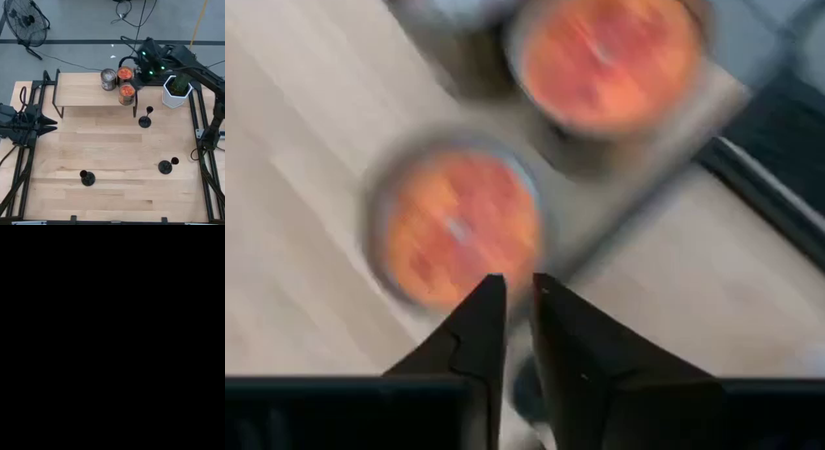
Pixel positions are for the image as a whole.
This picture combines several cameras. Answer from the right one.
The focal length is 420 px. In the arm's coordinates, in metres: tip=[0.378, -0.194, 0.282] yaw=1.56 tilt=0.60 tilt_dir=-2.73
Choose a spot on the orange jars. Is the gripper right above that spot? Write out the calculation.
Orange jars: pixel (460, 228)
Where the gripper would land: (569, 294)
Gap right in the picture ≈ -0.031 m
Gap up in the picture ≈ 0.025 m
Picture right, in the arm's axes = (cos(yaw), sin(yaw)) = (cos(1.56), sin(1.56)) = (0.011, 1.000)
Picture up, in the arm's axes = (-sin(yaw), cos(yaw)) = (-1.000, 0.011)
Move = gap right × picture right + gap up × picture up = -0.031 × (0.011, 1.000) + 0.025 × (-1.000, 0.011) = (-0.025, -0.031) m
Target = tip + move = (0.378, -0.194) + (-0.025, -0.031) = (0.353, -0.225) m
Length of the move = √((-0.025)² + (-0.031)²) = 0.040 m
Lined up (within 0.02 m)? 0.040 ≥ 0.02, so no
